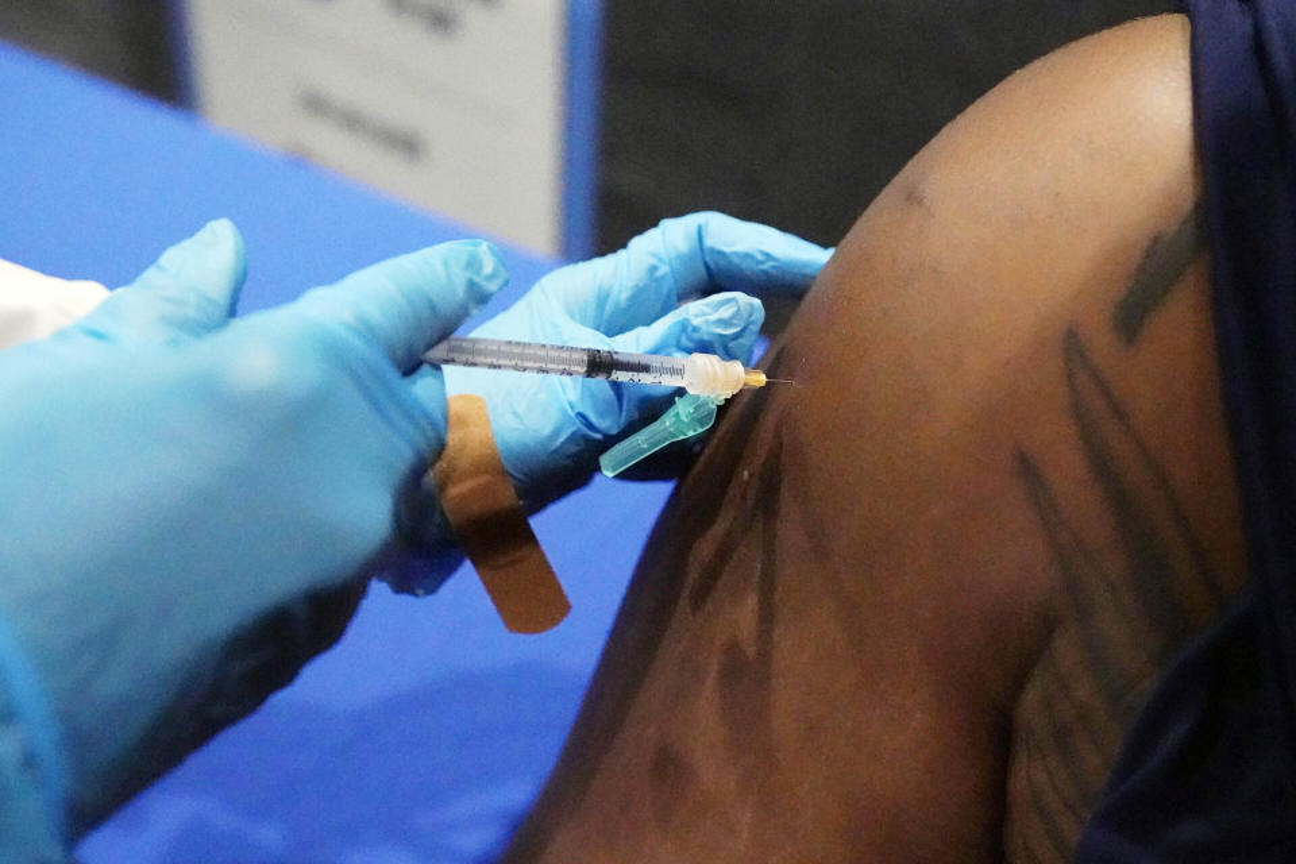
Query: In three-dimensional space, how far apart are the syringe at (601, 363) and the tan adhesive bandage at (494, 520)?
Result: A string stretched from the syringe at (601, 363) to the tan adhesive bandage at (494, 520) would measure 4.9 cm.
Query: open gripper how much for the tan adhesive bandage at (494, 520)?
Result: The tan adhesive bandage at (494, 520) measures 1.8 cm across.
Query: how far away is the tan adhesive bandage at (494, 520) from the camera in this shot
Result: Seen from the camera, the tan adhesive bandage at (494, 520) lies at a depth of 41.7 cm.
